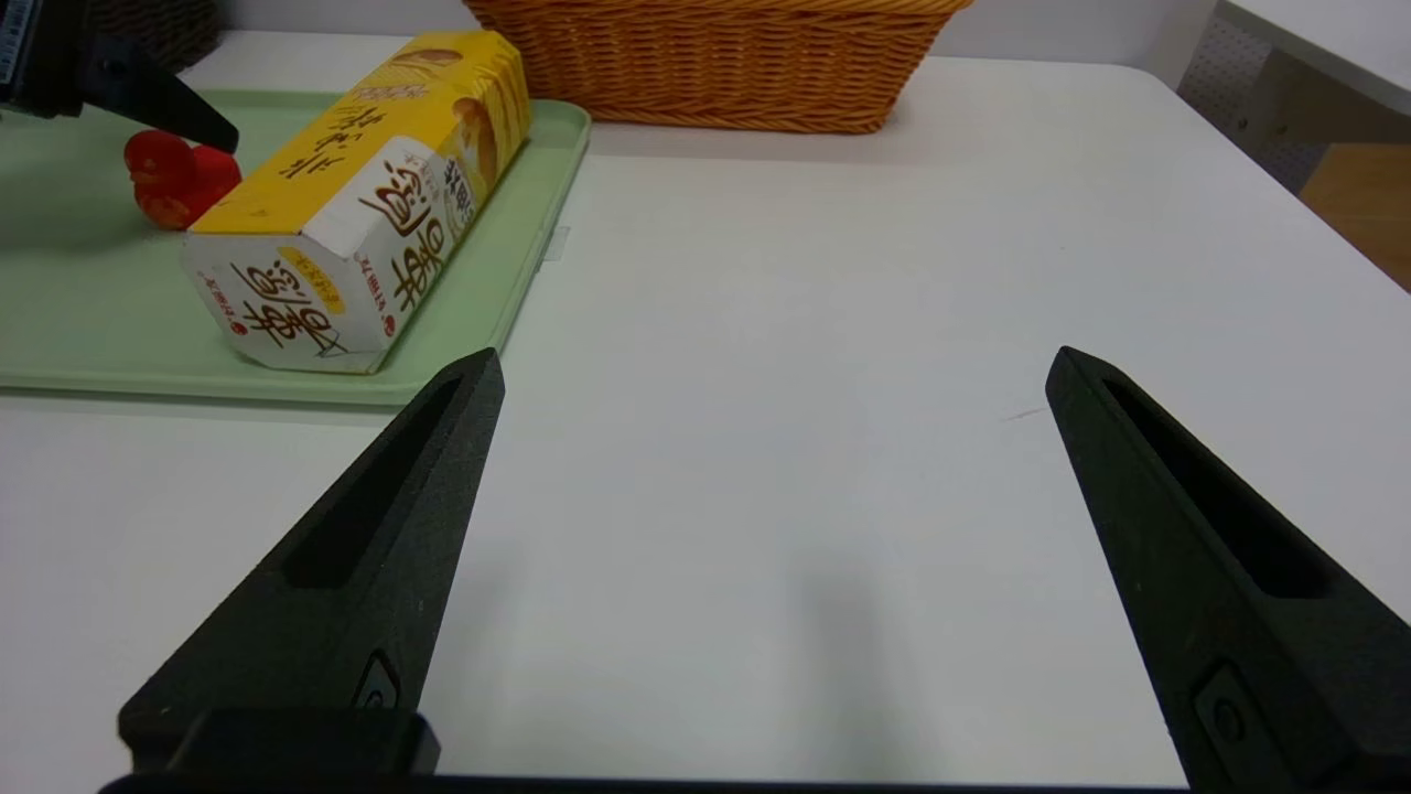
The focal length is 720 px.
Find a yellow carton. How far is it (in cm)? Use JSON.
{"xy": [315, 255], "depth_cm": 23.1}
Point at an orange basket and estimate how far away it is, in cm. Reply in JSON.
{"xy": [742, 64], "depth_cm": 40.7}
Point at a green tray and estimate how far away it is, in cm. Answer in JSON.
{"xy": [110, 329], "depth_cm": 28.7}
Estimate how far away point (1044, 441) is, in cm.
25.7
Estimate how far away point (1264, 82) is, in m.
0.779
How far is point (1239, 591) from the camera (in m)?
0.071
